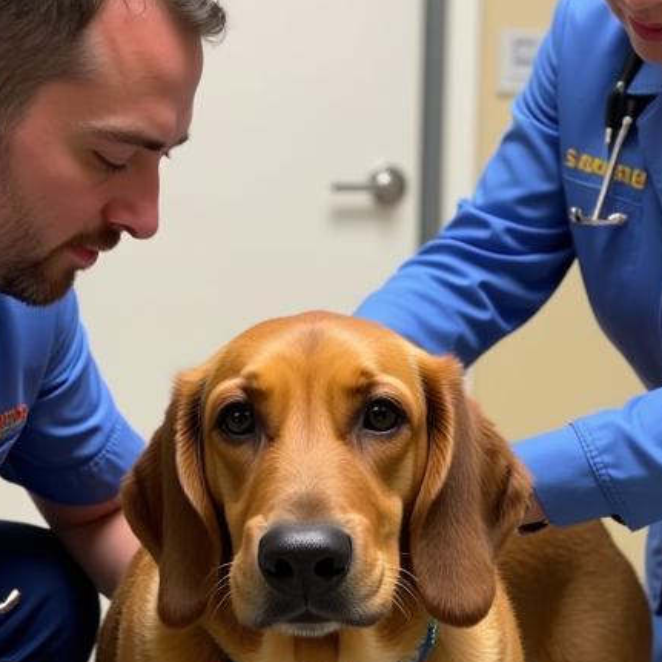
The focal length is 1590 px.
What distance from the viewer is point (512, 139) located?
199cm

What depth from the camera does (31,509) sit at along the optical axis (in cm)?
398

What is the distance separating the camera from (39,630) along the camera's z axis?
1.94 metres

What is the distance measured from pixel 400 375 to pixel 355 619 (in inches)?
9.5

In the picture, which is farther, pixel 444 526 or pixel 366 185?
pixel 366 185

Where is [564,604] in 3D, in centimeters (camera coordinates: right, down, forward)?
(26, 31, 177)

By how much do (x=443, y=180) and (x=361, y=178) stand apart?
0.21 m

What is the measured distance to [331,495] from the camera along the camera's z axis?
4.20ft

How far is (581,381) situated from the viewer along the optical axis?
13.4 feet

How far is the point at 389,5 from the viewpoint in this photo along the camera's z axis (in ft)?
13.1

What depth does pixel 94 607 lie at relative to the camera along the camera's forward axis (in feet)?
6.71

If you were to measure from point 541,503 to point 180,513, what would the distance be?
0.38 meters

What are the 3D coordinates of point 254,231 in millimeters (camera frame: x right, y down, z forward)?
(-192, -249, 4022)

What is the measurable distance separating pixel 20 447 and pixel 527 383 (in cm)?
233

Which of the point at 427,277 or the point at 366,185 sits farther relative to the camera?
the point at 366,185

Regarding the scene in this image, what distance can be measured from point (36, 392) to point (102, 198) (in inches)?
16.9

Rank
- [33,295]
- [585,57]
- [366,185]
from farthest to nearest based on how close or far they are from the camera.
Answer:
[366,185], [585,57], [33,295]

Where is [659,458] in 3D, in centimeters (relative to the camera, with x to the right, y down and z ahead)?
(32, 12, 152)

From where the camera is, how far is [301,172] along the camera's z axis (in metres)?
4.02

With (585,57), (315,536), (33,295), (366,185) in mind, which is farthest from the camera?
(366,185)

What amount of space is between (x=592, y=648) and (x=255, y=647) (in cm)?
52

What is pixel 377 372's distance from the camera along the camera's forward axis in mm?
1379

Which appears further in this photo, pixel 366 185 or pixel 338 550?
pixel 366 185
